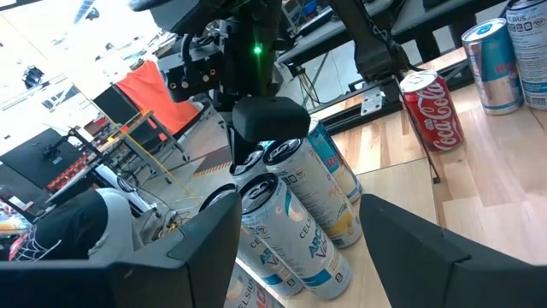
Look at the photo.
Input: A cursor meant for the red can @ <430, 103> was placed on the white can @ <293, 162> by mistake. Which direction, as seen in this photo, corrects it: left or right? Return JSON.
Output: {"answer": "right"}
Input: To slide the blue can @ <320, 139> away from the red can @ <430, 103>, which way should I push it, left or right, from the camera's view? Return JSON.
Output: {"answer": "left"}
